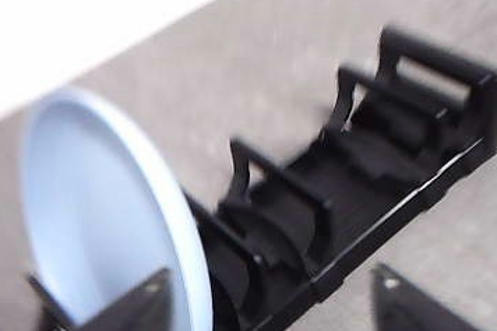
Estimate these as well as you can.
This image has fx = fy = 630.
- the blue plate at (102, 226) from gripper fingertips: 29.2 centimeters
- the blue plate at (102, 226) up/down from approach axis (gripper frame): 11.0 centimeters down
